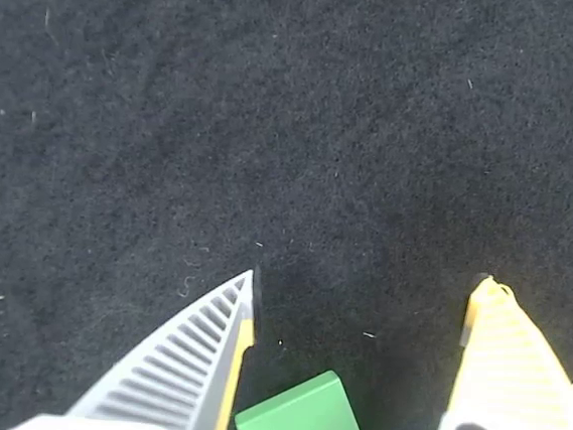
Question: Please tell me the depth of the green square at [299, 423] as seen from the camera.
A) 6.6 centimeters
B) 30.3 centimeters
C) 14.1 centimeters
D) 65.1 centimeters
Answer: C

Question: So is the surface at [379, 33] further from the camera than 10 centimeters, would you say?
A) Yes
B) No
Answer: A

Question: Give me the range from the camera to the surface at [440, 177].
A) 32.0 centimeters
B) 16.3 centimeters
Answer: B

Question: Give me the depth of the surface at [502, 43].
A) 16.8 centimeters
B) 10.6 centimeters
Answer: A

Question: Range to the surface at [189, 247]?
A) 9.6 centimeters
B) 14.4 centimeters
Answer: B

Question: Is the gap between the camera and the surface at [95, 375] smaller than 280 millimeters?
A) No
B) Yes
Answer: B

